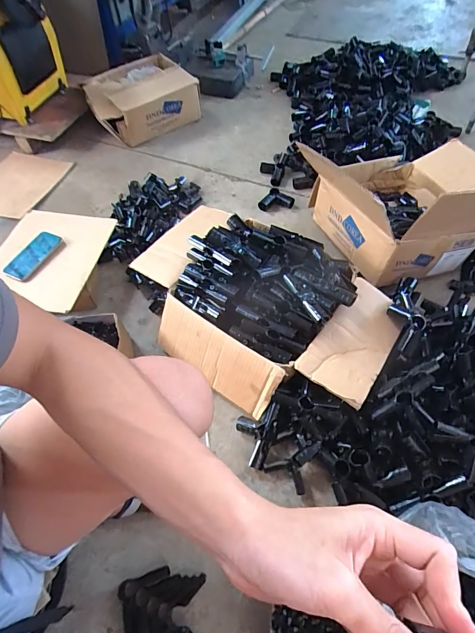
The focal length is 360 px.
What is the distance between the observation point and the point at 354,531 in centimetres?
22.4

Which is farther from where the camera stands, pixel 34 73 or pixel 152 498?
pixel 34 73

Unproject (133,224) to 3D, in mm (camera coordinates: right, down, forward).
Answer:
(-302, -266, 1054)

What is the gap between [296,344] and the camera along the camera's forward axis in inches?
27.46

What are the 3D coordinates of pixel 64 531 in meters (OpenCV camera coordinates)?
(-0.203, 0.251, 0.426)

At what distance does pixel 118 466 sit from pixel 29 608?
32.4 centimetres

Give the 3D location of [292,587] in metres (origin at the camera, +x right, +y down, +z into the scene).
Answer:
(0.030, 0.148, 0.199)

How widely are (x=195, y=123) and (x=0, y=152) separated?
744 mm

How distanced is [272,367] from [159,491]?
443 millimetres

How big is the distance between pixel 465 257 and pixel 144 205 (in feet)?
2.955

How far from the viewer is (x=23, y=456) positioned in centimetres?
37.8

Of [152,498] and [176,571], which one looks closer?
[152,498]

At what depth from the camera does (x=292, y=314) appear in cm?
69.4

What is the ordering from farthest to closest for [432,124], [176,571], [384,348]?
[432,124] → [384,348] → [176,571]

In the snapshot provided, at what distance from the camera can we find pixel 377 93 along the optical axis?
4.539 ft

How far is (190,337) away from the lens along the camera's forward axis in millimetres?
778

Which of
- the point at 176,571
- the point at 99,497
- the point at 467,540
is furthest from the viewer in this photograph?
the point at 176,571

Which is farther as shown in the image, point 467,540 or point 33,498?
point 467,540

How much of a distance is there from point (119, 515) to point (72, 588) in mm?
139

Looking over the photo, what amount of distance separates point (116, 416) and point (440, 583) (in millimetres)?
231

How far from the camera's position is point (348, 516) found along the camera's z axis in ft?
0.756

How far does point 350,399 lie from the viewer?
2.130 ft

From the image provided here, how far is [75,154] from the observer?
4.455 feet
